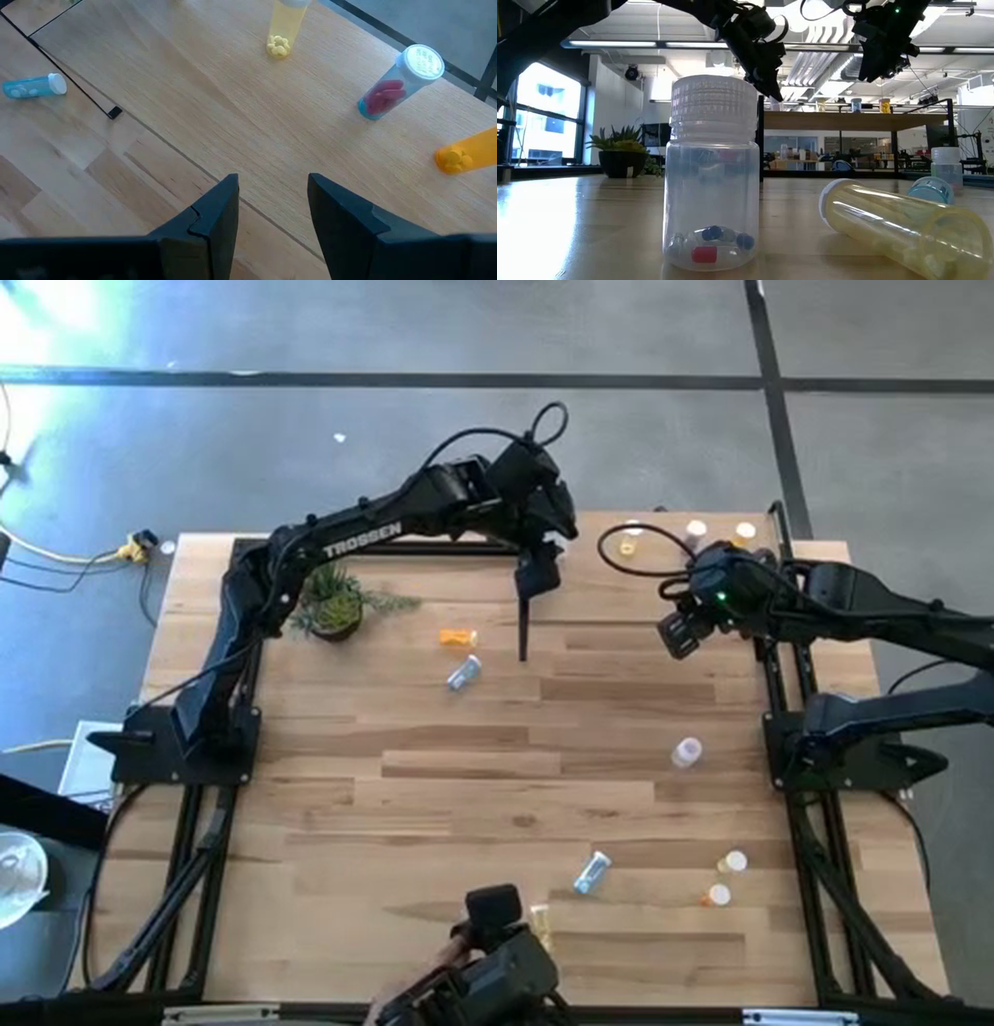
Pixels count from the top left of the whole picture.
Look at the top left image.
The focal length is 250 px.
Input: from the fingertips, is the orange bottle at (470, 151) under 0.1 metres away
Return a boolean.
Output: False
